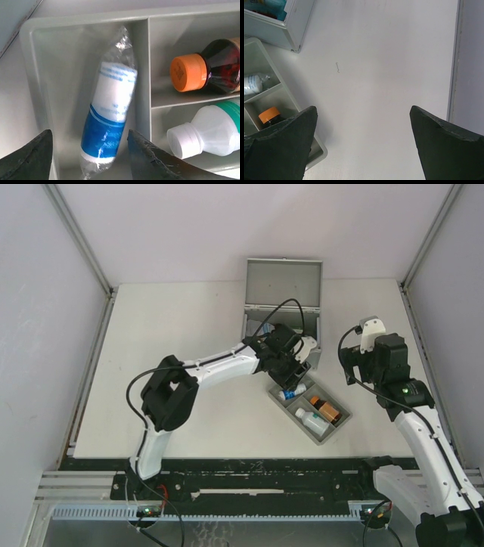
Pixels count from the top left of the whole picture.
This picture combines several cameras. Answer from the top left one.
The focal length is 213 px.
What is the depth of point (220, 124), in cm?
17.5
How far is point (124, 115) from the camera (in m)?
0.167
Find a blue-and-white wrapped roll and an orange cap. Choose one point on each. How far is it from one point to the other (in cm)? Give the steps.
Blue-and-white wrapped roll: at (106, 108), depth: about 16.1 cm
Orange cap: at (188, 72), depth: about 15.9 cm
Offset in the image plane: about 6.7 cm
Depth offset = 16.1 - 15.9 = 0.2 cm
Total distance = sqrt(offset in the image plane^2 + depth offset^2) = sqrt(6.7^2 + 0.2^2) = 6.7 cm
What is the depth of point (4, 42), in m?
0.140
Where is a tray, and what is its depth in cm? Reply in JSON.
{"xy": [89, 20], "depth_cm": 14.0}
